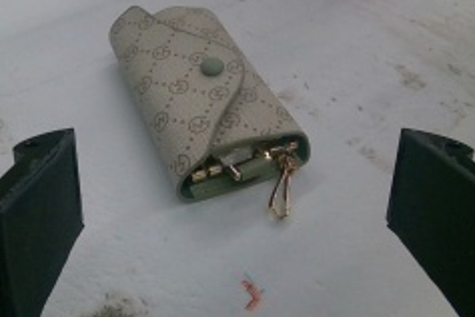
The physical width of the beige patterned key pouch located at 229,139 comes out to 5.7 centimetres.
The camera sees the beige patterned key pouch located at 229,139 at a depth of 17.5 centimetres.
